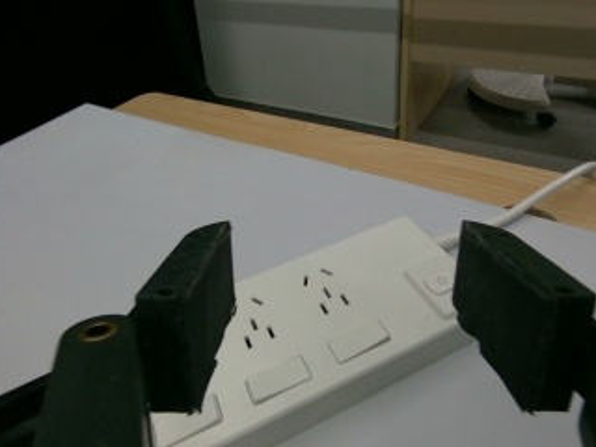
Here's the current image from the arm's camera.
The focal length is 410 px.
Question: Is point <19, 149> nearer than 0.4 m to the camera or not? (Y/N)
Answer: N.

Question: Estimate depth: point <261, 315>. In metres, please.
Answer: 0.219

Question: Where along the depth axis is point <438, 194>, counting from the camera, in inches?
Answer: 12.5

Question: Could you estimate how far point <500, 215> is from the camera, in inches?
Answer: 10.9

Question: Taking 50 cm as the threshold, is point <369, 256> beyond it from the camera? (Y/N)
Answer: N.

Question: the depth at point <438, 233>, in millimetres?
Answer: 284

